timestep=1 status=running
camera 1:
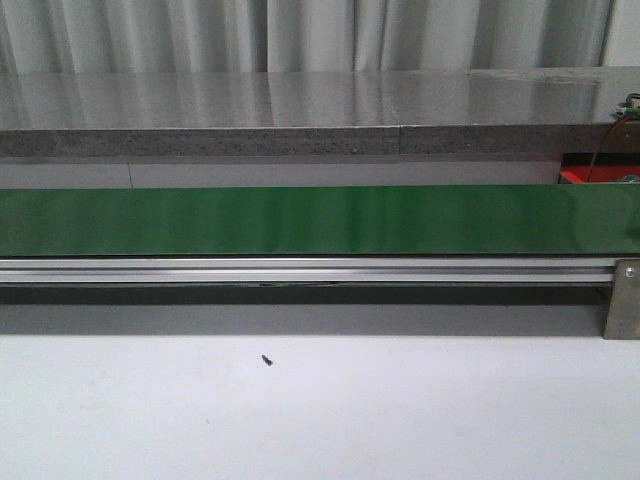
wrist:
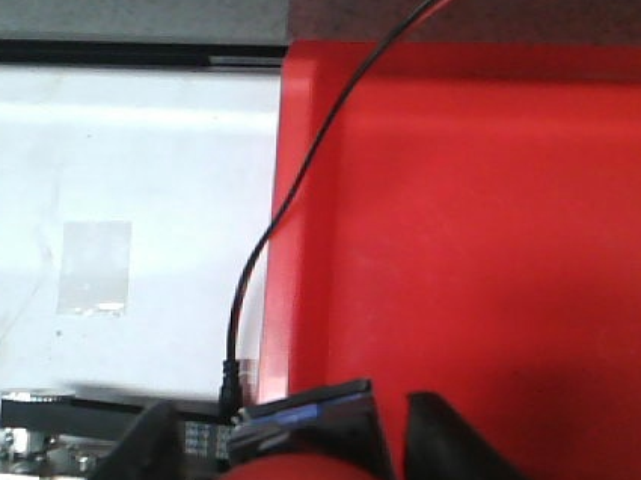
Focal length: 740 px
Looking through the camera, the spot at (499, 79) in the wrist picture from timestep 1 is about 316mm away.
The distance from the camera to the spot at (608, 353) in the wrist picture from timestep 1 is 296mm.
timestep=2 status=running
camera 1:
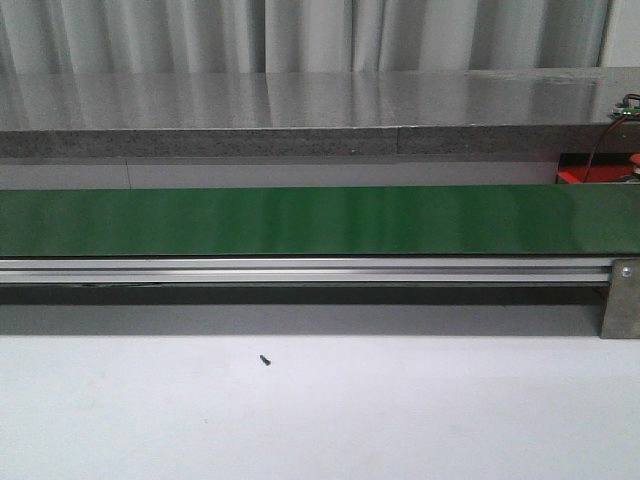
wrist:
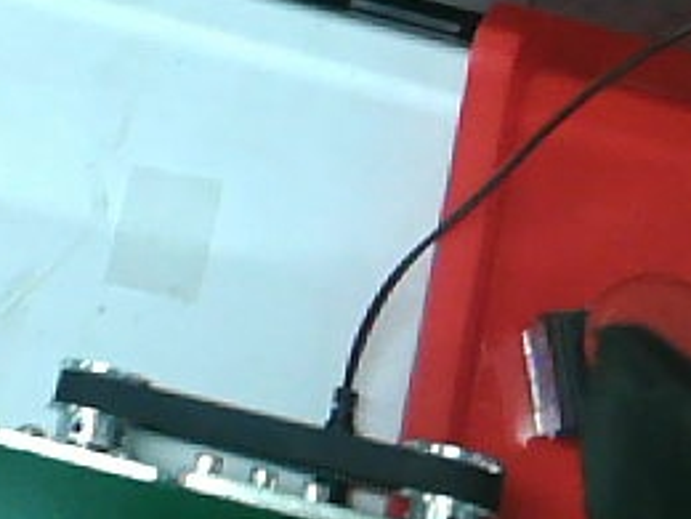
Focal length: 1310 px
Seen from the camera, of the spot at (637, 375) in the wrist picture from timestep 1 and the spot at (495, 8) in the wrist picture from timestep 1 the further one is the spot at (637, 375) in the wrist picture from timestep 1.
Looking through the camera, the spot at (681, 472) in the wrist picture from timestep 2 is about 99mm away.
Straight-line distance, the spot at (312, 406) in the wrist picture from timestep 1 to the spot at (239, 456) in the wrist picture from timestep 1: 13mm.
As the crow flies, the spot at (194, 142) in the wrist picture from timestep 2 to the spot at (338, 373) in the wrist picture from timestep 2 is 86mm.
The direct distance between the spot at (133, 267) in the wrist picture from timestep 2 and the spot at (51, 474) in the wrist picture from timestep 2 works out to 96mm.
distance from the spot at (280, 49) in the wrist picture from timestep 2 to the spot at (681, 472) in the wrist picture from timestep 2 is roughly 347mm
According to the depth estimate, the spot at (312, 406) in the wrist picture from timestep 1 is 110mm from the camera.
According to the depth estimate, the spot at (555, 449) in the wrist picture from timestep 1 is 291mm from the camera.
